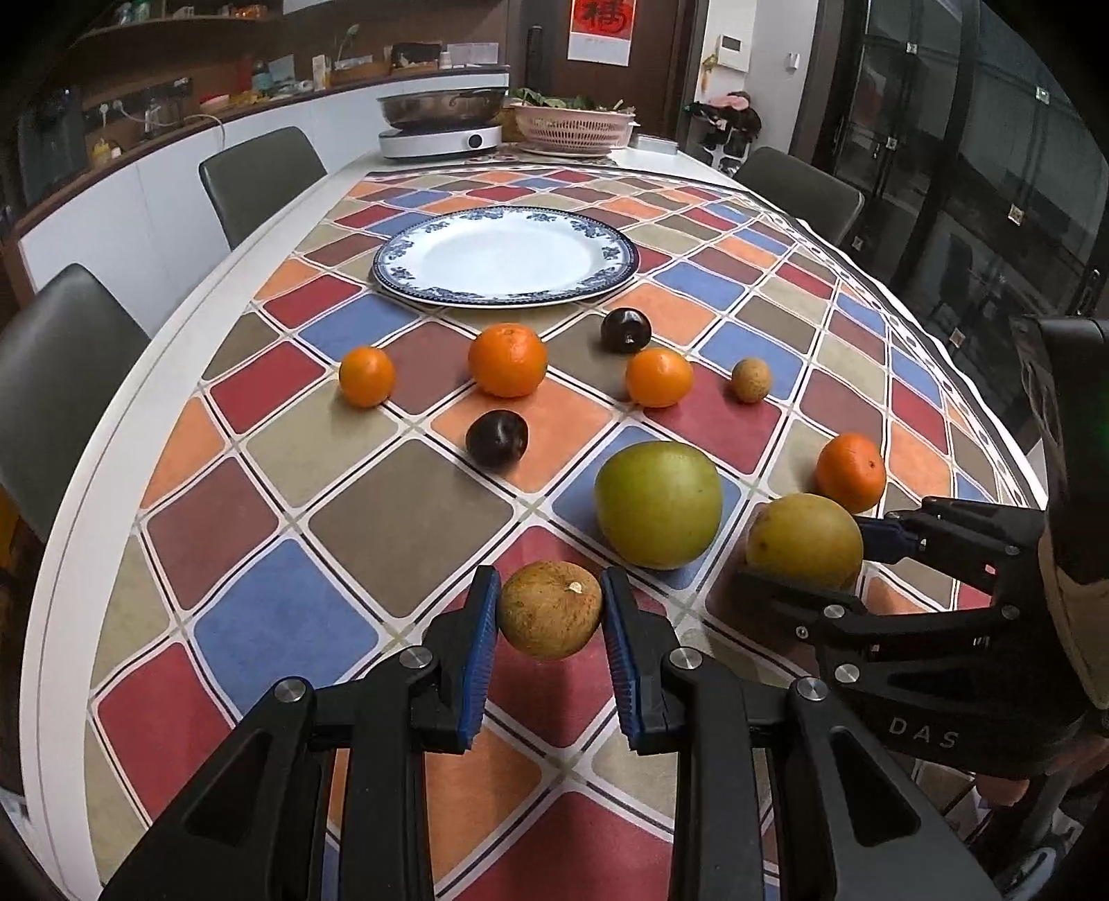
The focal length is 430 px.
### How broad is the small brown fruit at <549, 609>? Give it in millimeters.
26 millimeters

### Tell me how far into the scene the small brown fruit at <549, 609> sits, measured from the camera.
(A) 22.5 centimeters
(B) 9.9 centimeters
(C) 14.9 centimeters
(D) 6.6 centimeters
(B)

